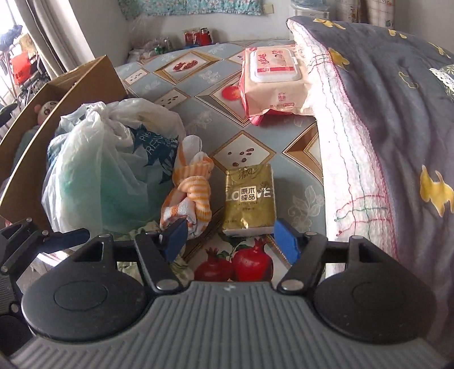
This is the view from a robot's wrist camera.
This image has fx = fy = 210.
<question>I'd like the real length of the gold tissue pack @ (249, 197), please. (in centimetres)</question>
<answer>7.7 centimetres</answer>
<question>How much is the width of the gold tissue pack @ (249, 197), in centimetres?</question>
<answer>5.1 centimetres</answer>
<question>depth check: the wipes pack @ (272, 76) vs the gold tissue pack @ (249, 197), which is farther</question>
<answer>the wipes pack</answer>
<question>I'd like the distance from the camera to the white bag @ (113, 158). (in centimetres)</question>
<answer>21.1 centimetres</answer>
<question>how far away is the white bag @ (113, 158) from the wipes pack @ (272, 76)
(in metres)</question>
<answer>0.249 metres</answer>
